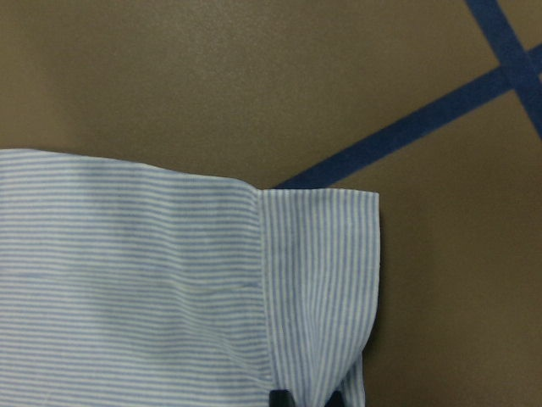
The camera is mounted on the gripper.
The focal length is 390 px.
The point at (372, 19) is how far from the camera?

6.2 in

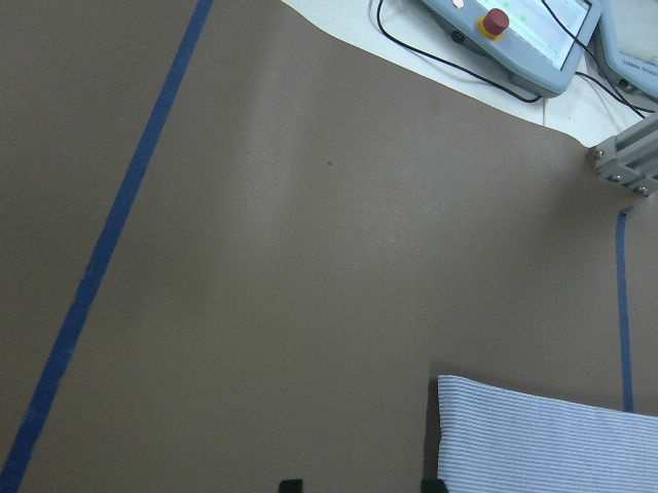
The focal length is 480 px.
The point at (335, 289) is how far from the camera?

12.6 in

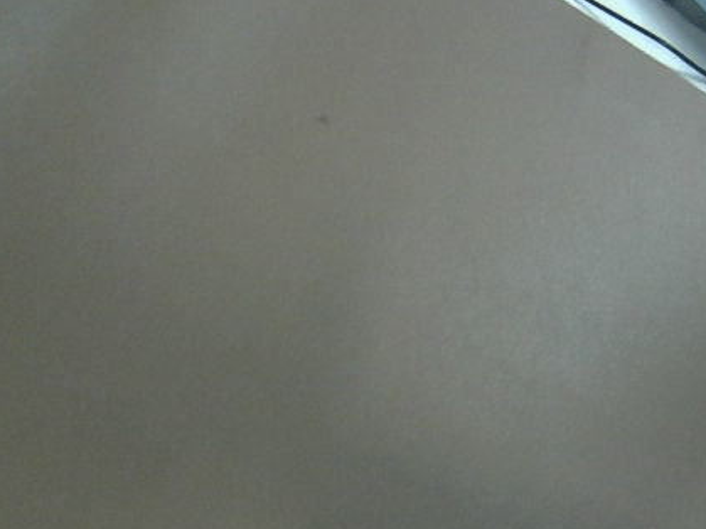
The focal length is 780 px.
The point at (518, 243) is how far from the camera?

10.9 in

